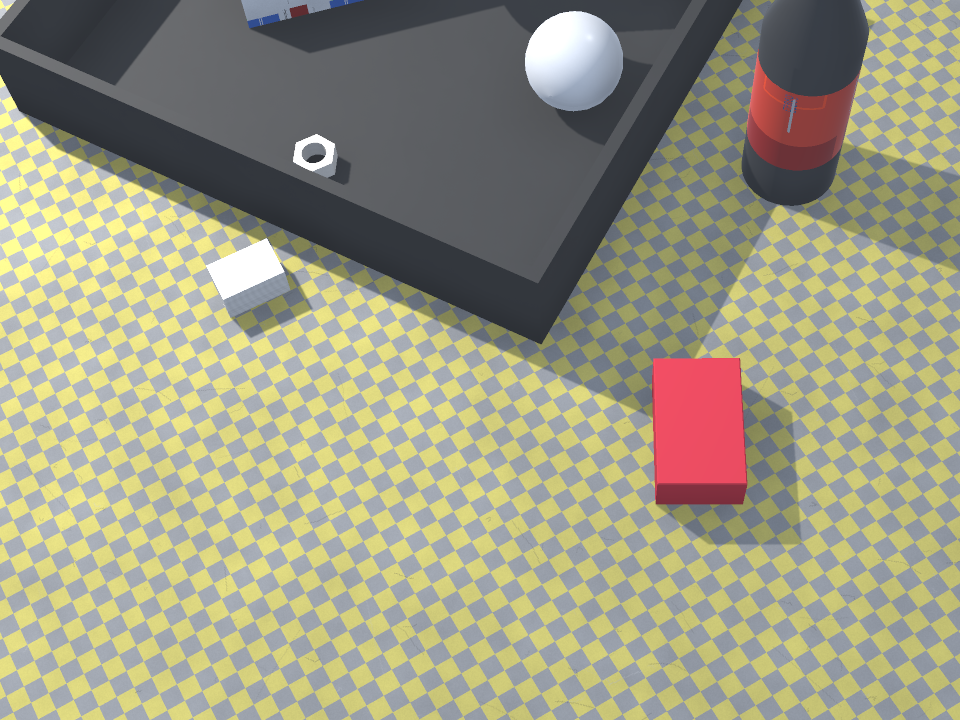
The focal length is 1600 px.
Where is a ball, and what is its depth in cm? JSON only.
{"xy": [574, 61], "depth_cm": 100.8}
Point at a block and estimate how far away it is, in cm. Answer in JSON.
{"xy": [698, 431], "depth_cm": 91.7}
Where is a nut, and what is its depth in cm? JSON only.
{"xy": [316, 148], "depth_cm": 105.0}
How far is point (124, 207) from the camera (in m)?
1.049
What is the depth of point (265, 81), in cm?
108.6
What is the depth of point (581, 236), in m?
0.964
